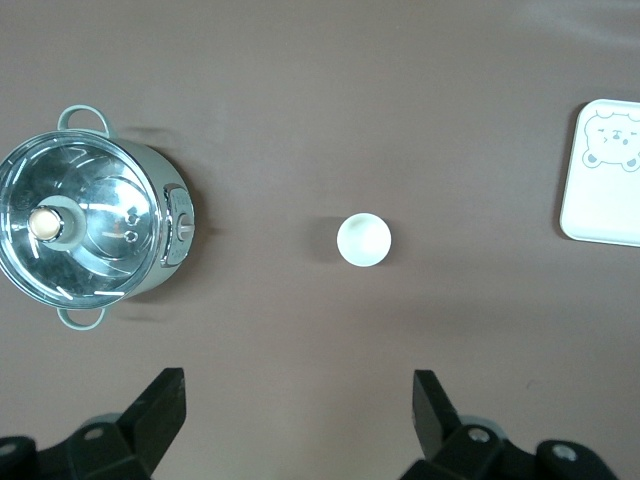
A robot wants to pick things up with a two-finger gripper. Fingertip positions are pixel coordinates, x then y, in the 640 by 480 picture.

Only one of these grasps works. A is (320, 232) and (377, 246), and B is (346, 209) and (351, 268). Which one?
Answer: B

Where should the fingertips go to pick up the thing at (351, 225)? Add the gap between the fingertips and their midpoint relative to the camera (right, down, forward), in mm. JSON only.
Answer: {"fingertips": [[339, 256], [386, 220]], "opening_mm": 90, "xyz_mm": [60, -9, 587]}

